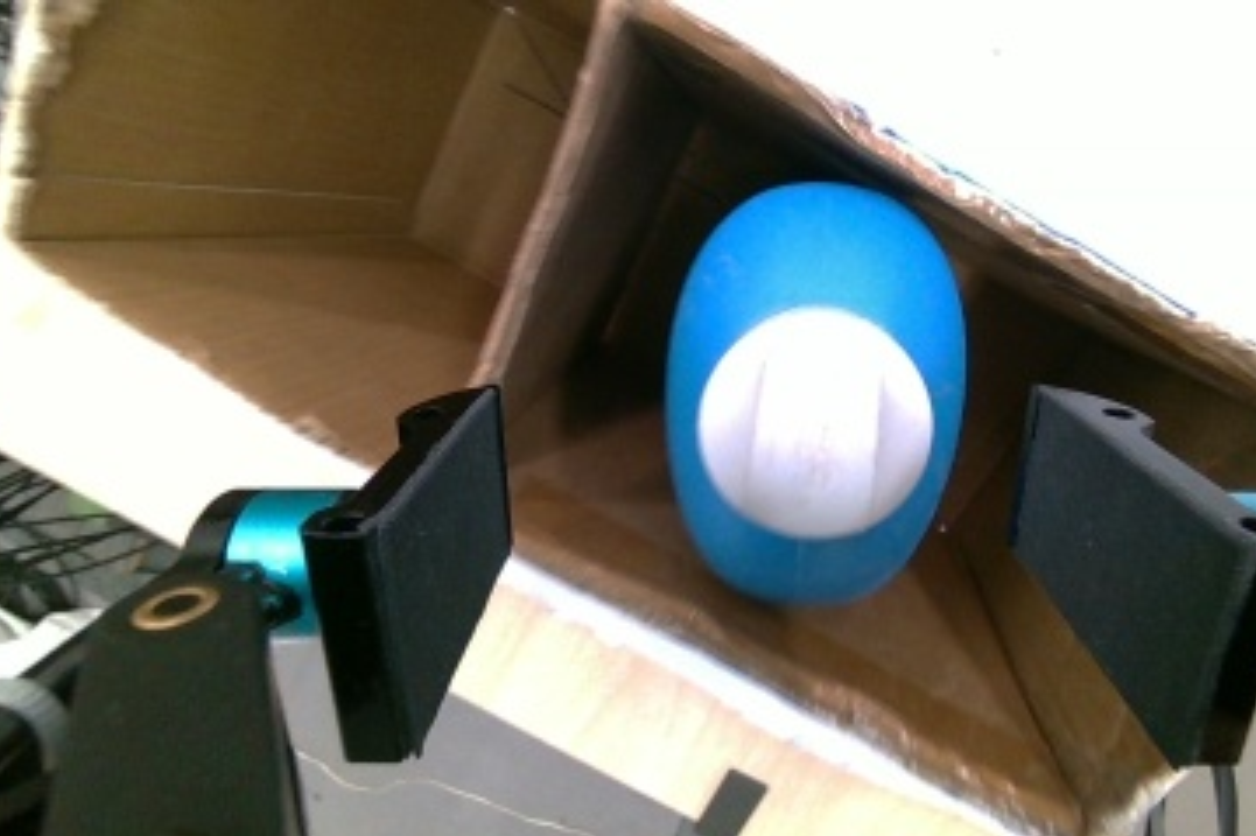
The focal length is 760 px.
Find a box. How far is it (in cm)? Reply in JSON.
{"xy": [348, 218], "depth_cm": 25.7}
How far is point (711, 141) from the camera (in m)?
0.28
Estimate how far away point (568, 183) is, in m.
0.13
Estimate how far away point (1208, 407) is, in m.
0.19
